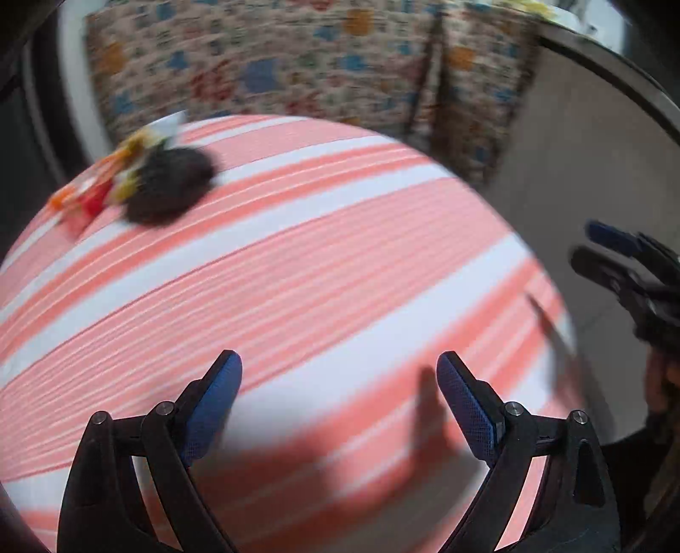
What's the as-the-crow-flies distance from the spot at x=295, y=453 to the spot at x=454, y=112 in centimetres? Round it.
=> 89 centimeters
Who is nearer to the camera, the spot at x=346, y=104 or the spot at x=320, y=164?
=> the spot at x=320, y=164
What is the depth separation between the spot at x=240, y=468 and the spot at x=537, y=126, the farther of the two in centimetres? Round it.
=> 36 centimeters
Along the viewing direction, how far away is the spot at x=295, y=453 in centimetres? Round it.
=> 10 centimeters
